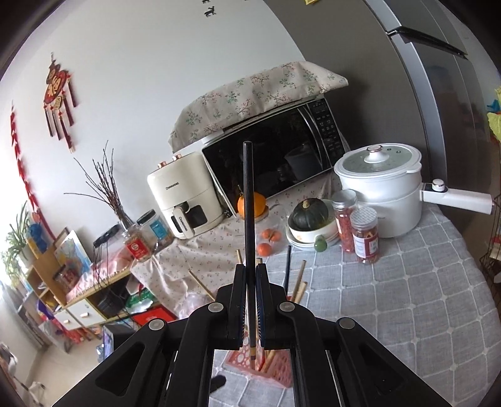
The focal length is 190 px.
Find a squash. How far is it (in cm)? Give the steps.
Location: (310, 215)
Endpoints: (291, 214), (328, 214)
Span in the image = 328 - 291 = 37 px
Actual span ≈ 9.9 cm
Depth = focal length * actual span / span in the image = 190 * 9.9 / 37 = 50.8 cm
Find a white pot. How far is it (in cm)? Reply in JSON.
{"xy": [383, 174], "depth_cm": 30.7}
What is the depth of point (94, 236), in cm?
92.4
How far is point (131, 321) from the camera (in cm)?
87.5
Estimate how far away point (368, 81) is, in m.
0.449
